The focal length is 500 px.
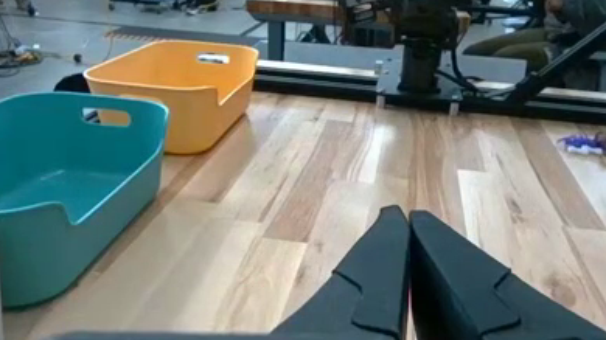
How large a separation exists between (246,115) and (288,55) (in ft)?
3.611

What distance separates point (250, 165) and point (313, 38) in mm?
1453

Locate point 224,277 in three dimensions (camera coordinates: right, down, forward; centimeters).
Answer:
(-5.5, 7.7, 37.7)

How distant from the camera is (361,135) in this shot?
0.621 meters

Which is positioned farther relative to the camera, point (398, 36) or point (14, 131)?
point (398, 36)

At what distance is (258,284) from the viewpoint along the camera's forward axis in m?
0.369

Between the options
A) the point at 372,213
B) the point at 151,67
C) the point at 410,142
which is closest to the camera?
the point at 372,213

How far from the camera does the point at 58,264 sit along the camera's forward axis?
346 mm

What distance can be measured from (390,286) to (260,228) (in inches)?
14.60

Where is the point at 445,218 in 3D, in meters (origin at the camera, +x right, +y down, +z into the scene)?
(0.131, 0.044, 0.451)

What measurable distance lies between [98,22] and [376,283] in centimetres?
541.0

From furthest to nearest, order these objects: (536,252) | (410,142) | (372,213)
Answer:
(410,142), (372,213), (536,252)

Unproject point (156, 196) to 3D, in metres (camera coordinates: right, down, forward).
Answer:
(-0.132, 0.024, 0.482)

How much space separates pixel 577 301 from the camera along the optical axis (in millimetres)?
346

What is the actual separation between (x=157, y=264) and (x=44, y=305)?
0.074 meters

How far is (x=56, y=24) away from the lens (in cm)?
495.9

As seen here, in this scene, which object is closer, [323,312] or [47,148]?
[323,312]

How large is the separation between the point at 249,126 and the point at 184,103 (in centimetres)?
12.8

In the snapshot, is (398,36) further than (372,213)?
Yes

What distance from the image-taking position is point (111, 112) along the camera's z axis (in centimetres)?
50.5

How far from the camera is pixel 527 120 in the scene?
0.687 m

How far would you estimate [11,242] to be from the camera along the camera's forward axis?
31.6 centimetres

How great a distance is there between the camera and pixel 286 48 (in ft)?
5.723
